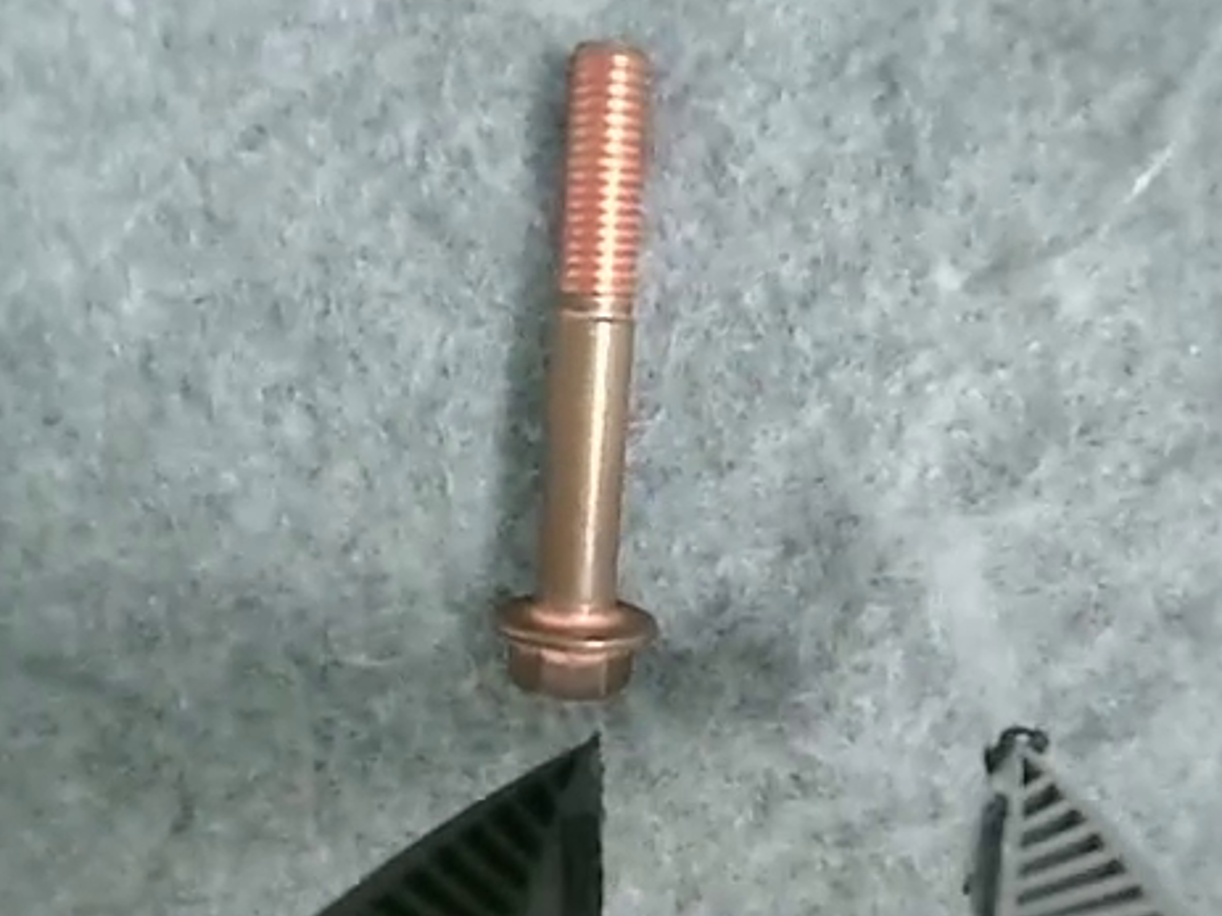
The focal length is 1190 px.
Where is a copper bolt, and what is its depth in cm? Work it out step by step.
Pixel: (576, 640)
Opposite edges: (576, 51), (576, 698)
Size in the image = 698 - 51 = 647 px
Real size: about 7.4 cm
Depth = focal length * real size / size in the image = 1190 * 7.4 / 647 = 13.6 cm
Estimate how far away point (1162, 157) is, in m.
0.130
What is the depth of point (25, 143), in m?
0.147
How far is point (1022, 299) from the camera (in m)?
0.136
